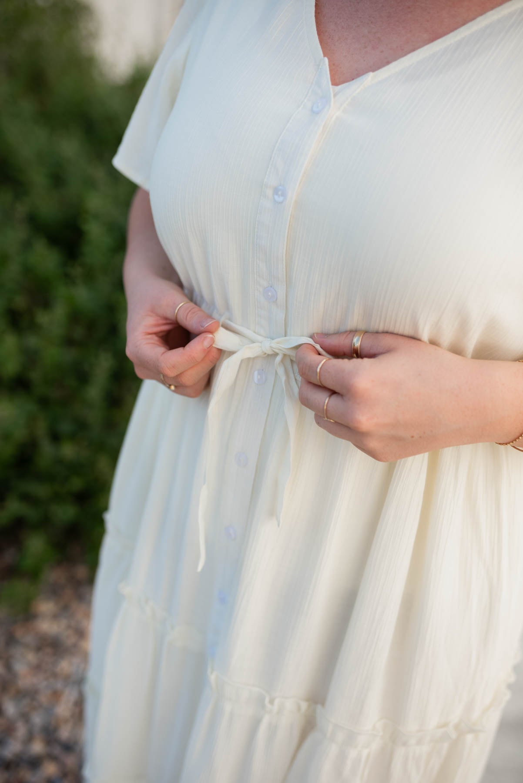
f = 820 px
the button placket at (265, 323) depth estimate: 21.1 inches
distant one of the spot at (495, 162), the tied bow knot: The tied bow knot
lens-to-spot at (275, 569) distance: 22.1 inches
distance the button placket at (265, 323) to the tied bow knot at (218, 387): 2.2 inches
